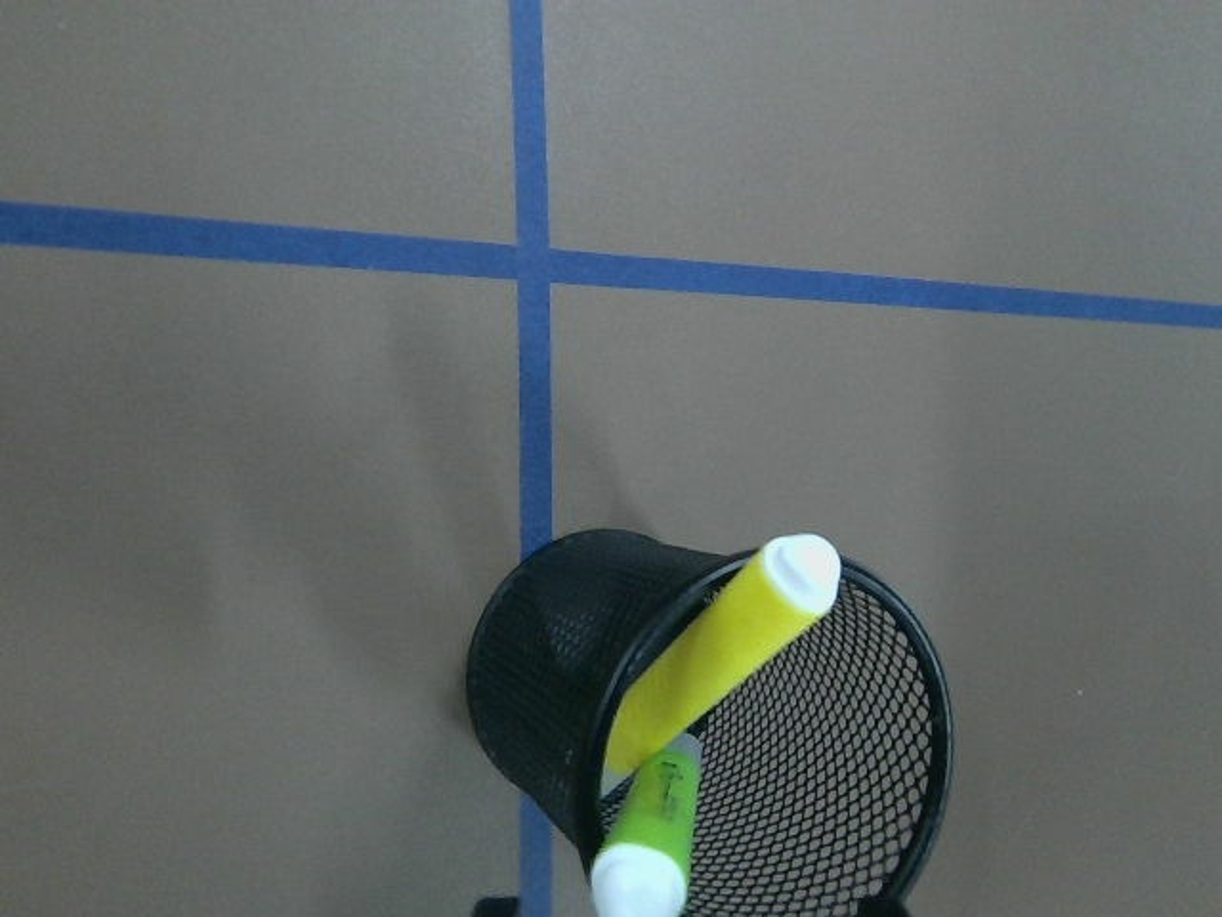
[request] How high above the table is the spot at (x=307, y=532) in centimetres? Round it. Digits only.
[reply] 0
